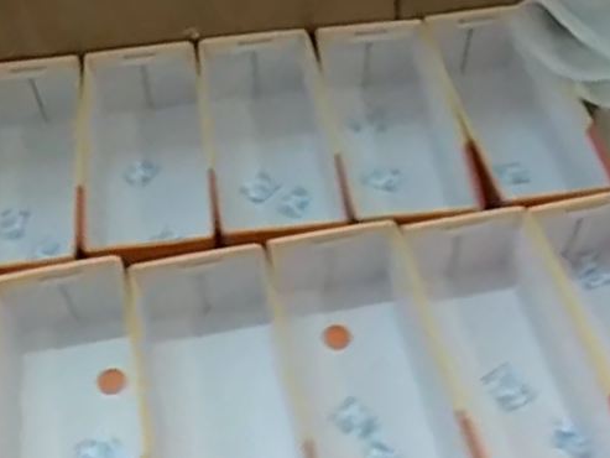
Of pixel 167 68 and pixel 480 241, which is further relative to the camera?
pixel 167 68

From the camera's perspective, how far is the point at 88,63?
916 mm

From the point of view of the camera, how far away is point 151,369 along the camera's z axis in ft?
2.471

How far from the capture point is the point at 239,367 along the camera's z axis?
0.768m

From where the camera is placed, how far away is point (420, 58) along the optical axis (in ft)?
3.048

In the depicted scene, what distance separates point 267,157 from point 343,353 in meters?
0.258

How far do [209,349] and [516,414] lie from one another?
28.9 centimetres

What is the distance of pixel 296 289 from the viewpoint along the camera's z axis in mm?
812

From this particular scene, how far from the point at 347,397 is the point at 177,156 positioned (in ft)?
1.136

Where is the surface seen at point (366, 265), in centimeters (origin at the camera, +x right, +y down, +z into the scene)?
(6.2, 3.7, 82.4)

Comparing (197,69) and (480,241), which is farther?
(197,69)

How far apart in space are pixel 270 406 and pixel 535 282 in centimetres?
27.6

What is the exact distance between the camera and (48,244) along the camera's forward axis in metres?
0.859

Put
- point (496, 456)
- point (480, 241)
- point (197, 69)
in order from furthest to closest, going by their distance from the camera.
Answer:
point (197, 69) > point (480, 241) > point (496, 456)

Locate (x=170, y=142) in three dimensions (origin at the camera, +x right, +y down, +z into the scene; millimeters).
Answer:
(-155, -99, 931)

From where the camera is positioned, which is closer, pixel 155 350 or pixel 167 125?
pixel 155 350

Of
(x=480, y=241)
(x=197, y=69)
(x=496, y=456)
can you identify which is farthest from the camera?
(x=197, y=69)

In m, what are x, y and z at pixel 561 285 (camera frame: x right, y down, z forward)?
(0.223, 0.049, 0.723)

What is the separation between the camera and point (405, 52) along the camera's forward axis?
0.938m

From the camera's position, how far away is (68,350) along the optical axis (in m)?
0.770

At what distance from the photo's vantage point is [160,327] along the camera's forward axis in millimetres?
803

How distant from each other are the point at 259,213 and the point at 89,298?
201 millimetres
